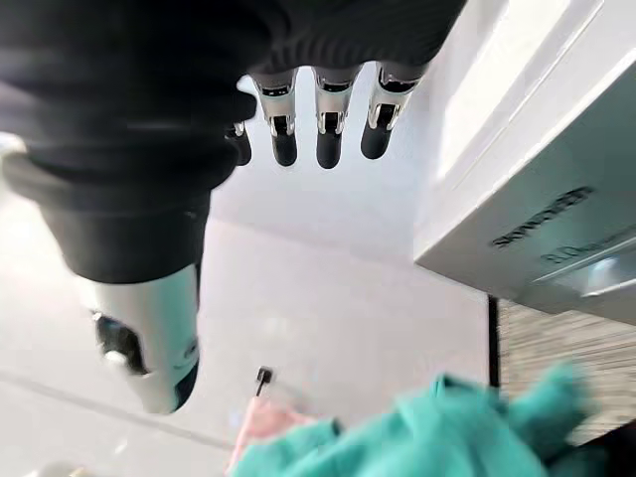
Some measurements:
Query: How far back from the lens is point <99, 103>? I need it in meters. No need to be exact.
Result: Looks like 0.04 m.
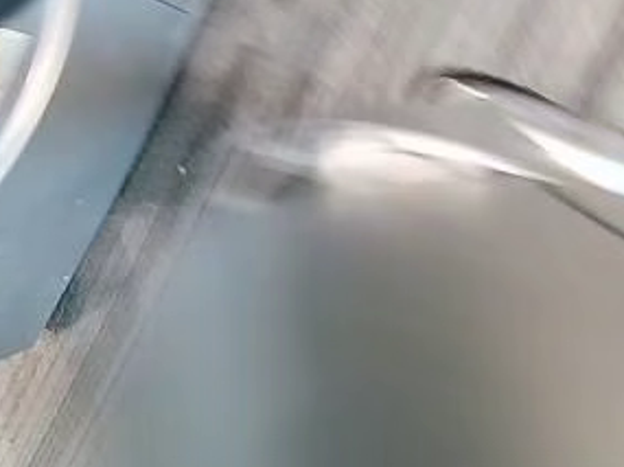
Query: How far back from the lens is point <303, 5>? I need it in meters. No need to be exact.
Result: Looks like 0.60 m.
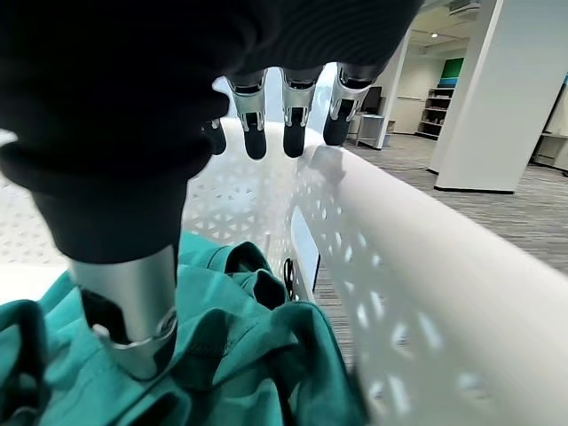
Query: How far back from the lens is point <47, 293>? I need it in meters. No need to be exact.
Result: Looks like 0.17 m.
